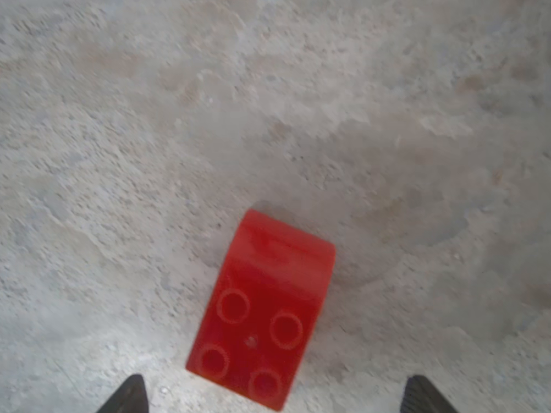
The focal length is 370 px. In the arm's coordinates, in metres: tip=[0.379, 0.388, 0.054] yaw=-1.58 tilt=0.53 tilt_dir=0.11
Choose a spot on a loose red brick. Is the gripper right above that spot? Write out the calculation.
Loose red brick: pixel (260, 310)
Going straight down, the gripper lands at: (281, 370)
Gap right in the image: about -0.006 m
Gap up in the image: about 0.016 m
Image right, in the arm's axes = (cos(yaw), sin(yaw)) = (cos(-1.58), sin(-1.58)) = (-0.009, -1.000)
Image up, in the arm's axes = (-sin(yaw), cos(yaw)) = (1.000, -0.009)
Move = gap right * image right + gap up * image up = -0.006 * (-0.009, -1.000) + 0.016 * (1.000, -0.009) = (0.016, 0.006) m
New position = tip + move = (0.379, 0.388) + (0.016, 0.006) = (0.395, 0.394) m
Distance to move = sqrt(0.016^2 + 0.006^2) = 0.017 m
Lined up (within 0.02 m)? 0.017 < 0.02, so yes
